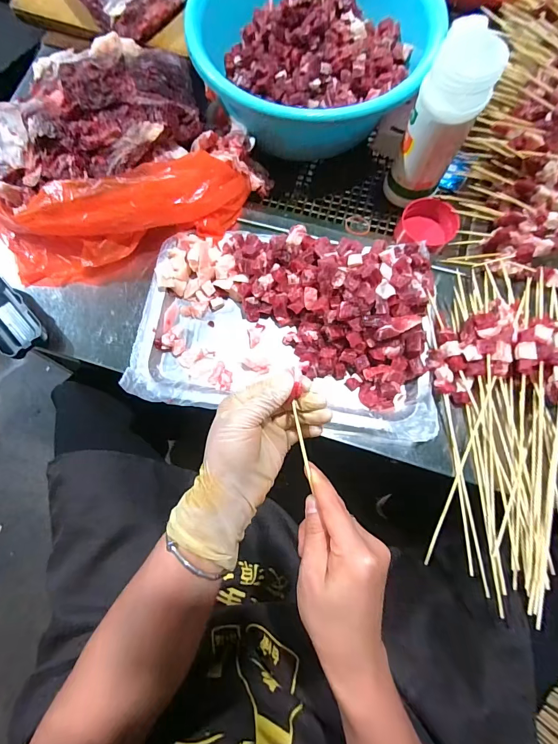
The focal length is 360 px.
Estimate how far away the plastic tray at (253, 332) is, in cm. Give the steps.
Endpoints: (119, 381), (437, 435)
Real span ≈ 34.3 cm
Apparent span = √((437 - 119)² + (435 - 381)²) = 323 px
Distance = focal length × real span / apparent span = 360 × 34.3 / 323 = 38.2 cm
